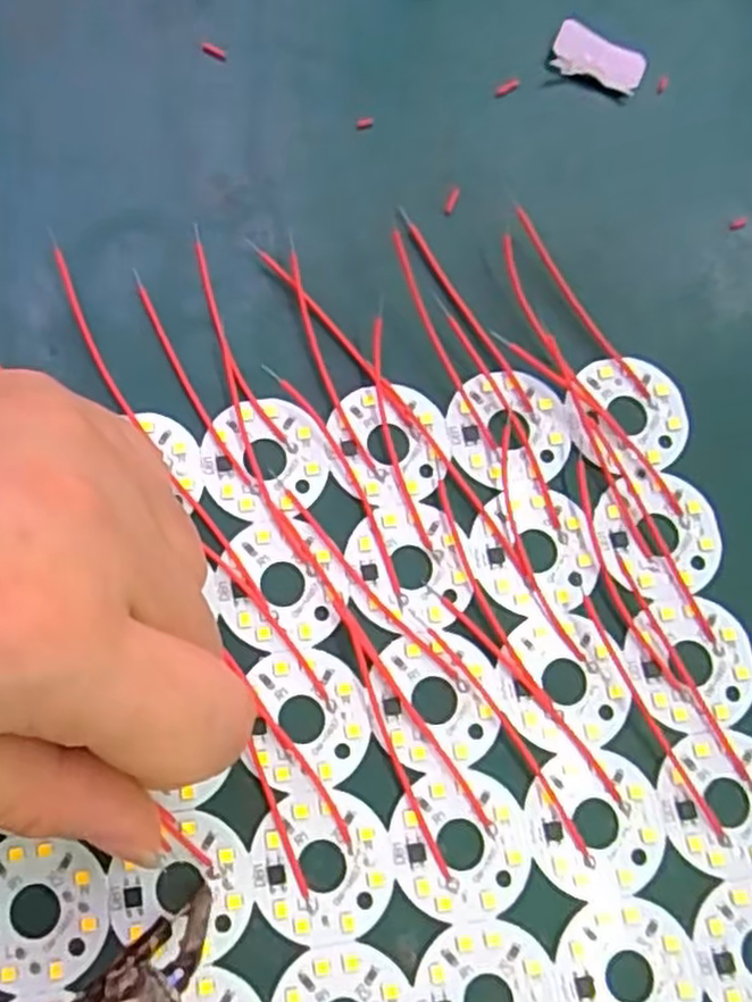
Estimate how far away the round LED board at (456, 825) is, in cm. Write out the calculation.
Opposite edges: (468, 770), (468, 920)
True size ≈ 3.3 cm
Size in the image = 920 − 770 = 150 px
Focal length ≈ 800 px
Depth = focal length × true size ÷ size in the image = 800 × 3.3 ÷ 150 = 17.6 cm
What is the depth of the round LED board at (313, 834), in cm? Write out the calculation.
Opposite edges: (309, 792), (309, 948)
True size ≈ 3.4 cm
Size in the image = 948 − 792 = 156 px
Depth = focal length × true size ÷ size in the image = 800 × 3.4 ÷ 156 = 17.4 cm
